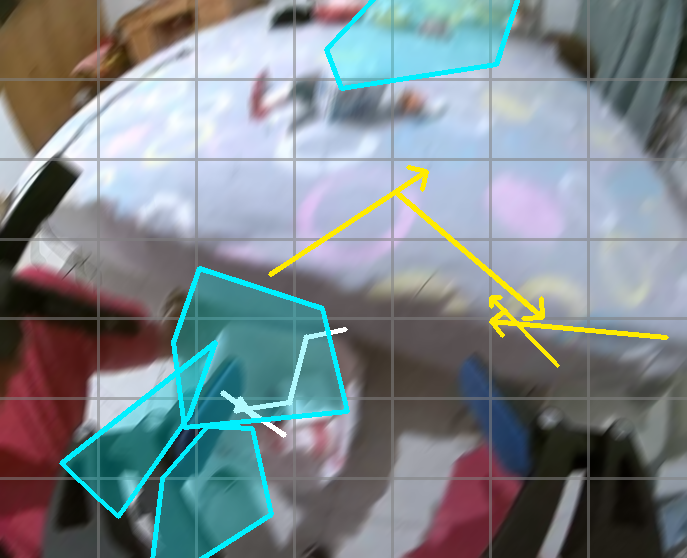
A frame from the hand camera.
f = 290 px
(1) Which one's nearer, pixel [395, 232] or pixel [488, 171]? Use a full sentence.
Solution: Of pixel [395, 232] and pixel [488, 171], nearest the camera position is pixel [395, 232].
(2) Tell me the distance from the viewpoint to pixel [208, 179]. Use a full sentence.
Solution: The distance between the lens and pixel [208, 179] is 27.6 cm.
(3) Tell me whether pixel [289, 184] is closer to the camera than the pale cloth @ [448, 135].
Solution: Yep
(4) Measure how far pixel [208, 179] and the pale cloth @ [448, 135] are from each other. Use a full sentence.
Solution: The segment joining pixel [208, 179] and the pale cloth @ [448, 135] has a length of 29.3 cm.
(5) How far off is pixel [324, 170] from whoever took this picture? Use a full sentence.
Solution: The estimated depth of pixel [324, 170] from the camera is 27.5 cm.
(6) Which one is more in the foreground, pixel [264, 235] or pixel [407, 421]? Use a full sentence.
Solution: Comparing pixel [264, 235] with pixel [407, 421], the nearer to the camera is pixel [264, 235].
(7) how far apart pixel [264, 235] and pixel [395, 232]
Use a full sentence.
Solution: In the real scene, pixel [264, 235] and pixel [395, 232] are separated by 11.5 cm, point to point.
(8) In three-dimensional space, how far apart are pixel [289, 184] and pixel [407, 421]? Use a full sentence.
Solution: The distance separating pixel [289, 184] and pixel [407, 421] is roughly 51.6 cm.
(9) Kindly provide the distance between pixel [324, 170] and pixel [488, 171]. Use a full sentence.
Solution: The straight-line distance between pixel [324, 170] and pixel [488, 171] is 18.4 cm.
